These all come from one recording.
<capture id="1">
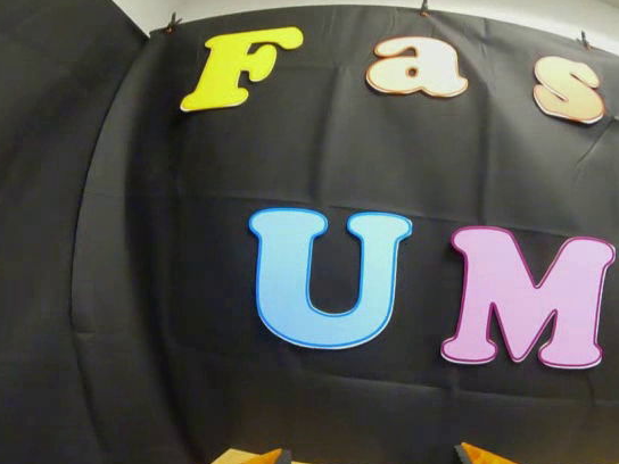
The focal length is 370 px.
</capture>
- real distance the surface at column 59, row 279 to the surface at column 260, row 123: 57.5 cm
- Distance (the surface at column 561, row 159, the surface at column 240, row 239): 69.0 cm
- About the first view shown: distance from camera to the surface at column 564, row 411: 51.2 cm
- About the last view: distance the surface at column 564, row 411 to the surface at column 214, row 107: 108.8 cm
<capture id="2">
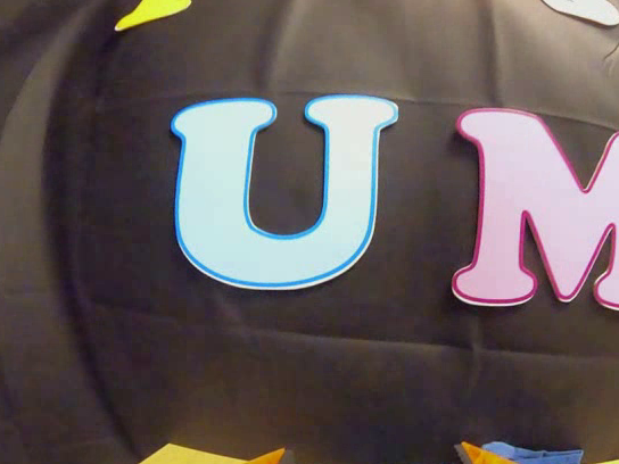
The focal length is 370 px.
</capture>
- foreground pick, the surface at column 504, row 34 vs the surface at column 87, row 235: the surface at column 504, row 34
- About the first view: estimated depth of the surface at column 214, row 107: 81.2 cm
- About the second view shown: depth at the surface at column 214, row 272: 45.8 cm
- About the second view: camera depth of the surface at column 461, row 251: 39.0 cm
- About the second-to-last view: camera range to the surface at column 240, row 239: 74.2 cm
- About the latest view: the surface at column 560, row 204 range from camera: 36.2 cm
